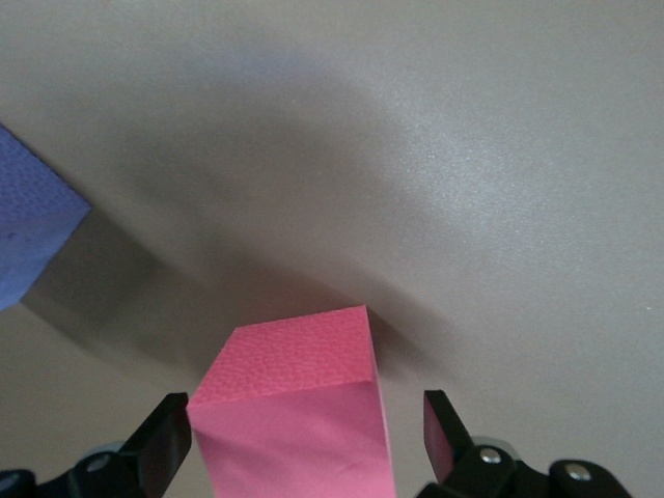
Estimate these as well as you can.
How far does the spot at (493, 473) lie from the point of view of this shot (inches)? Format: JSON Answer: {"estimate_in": 3.8}
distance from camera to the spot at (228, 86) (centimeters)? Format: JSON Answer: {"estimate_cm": 15.3}
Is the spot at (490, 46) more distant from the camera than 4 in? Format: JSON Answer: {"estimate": true}
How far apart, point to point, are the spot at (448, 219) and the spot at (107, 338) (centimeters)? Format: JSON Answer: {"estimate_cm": 16.1}
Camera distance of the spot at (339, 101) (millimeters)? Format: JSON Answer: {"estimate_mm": 152}
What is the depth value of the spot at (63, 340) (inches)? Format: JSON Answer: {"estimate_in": 7.3}
